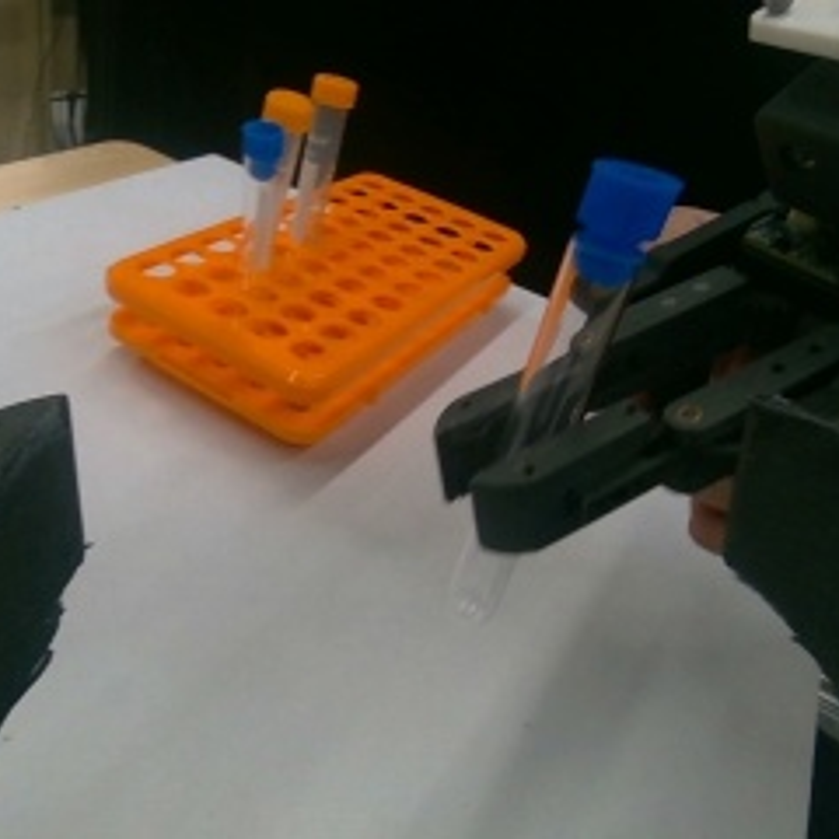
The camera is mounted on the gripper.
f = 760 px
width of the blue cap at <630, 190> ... 14mm
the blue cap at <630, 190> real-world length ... 22mm
